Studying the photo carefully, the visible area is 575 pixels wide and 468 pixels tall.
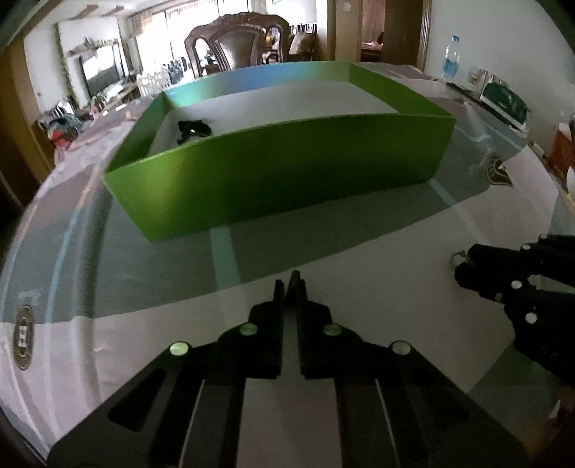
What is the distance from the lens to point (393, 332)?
11.3cm

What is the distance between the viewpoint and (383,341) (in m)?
0.111

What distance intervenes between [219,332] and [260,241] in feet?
0.225

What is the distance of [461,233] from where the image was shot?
0.501ft

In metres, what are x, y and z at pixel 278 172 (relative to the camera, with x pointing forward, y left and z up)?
(0.140, 0.006, 0.039)

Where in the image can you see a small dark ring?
(294, 276)

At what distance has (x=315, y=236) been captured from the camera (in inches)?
6.22

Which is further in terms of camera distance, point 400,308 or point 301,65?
point 301,65

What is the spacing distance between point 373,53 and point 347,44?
2.340 metres

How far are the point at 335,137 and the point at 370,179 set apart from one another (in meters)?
0.057

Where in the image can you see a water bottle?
[451,57]

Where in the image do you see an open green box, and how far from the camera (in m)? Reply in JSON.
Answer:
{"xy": [288, 179], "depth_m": 0.146}

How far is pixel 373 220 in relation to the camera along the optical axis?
6.48 inches

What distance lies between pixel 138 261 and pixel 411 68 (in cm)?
97.2

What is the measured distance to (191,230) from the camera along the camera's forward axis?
6.27 inches

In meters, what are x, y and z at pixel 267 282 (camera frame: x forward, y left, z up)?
(0.138, 0.013, -0.030)

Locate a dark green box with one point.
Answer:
[503,101]

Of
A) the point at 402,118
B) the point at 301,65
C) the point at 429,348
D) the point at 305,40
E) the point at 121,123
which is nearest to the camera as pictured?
the point at 429,348

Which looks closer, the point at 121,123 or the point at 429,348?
the point at 429,348

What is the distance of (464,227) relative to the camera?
15.6 cm

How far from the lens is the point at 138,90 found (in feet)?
10.291
